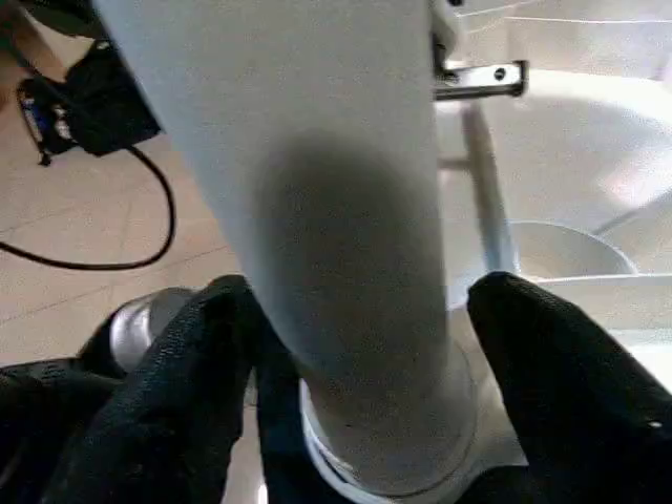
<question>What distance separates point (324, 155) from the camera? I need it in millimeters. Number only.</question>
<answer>58</answer>
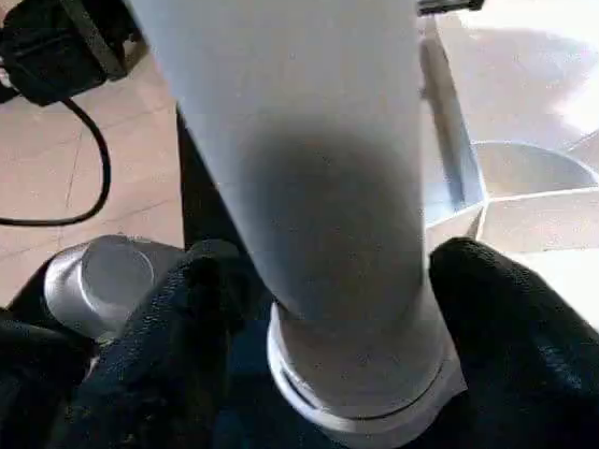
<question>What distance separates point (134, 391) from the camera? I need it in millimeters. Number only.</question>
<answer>65</answer>
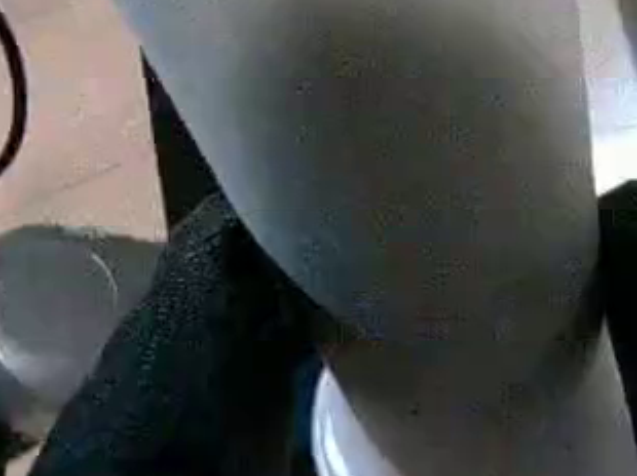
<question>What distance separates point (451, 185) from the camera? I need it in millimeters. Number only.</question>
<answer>73</answer>
